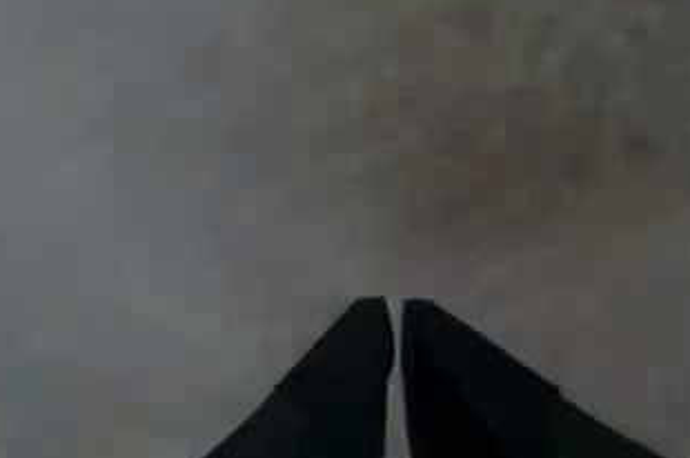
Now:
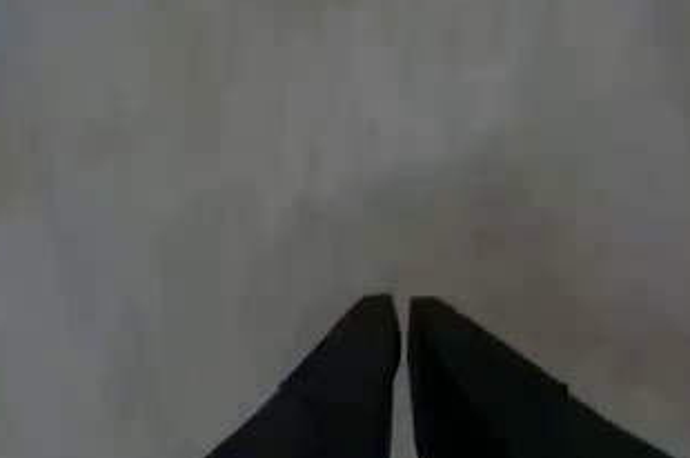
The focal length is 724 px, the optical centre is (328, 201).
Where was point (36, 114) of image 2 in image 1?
out of view
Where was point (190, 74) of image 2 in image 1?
out of view
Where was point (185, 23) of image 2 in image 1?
out of view
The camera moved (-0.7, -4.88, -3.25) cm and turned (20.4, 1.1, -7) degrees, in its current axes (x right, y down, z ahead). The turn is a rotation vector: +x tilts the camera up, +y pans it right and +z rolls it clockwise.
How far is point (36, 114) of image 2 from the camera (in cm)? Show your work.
Same point in image 1: out of view, so can't triangulate
Depth ≈ 15.5 cm
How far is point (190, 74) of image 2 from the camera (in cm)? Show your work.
Same point in image 1: out of view, so can't triangulate
Depth ≈ 14.7 cm
